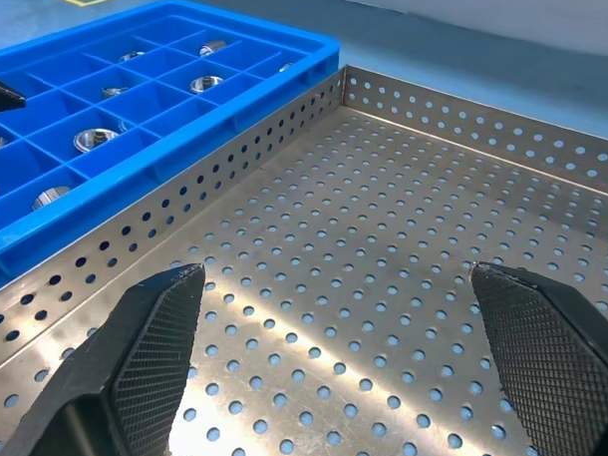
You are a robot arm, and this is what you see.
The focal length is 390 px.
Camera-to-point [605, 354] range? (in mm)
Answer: 62 mm
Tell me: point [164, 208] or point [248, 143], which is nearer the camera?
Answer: Point [164, 208]
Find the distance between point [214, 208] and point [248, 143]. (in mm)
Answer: 62 mm
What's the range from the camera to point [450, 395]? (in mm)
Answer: 213 mm
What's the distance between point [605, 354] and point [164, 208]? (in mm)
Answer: 263 mm
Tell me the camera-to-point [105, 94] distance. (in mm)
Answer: 411 mm
